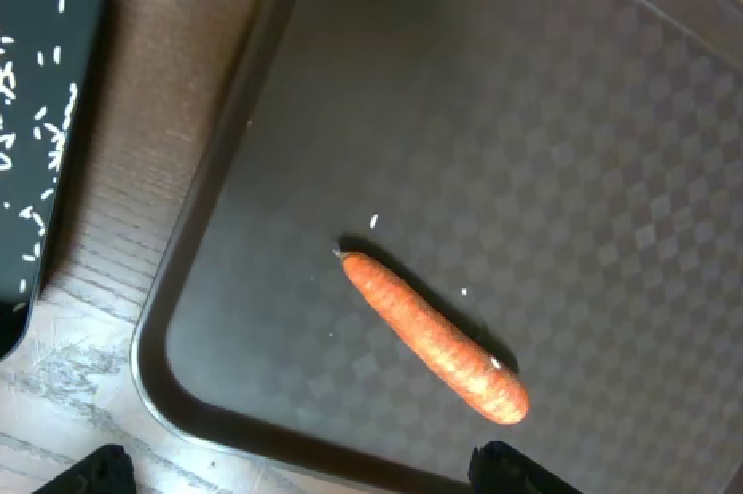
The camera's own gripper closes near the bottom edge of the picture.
* **distance from fingertips to the black tray at (24,271):** 7.5 inches
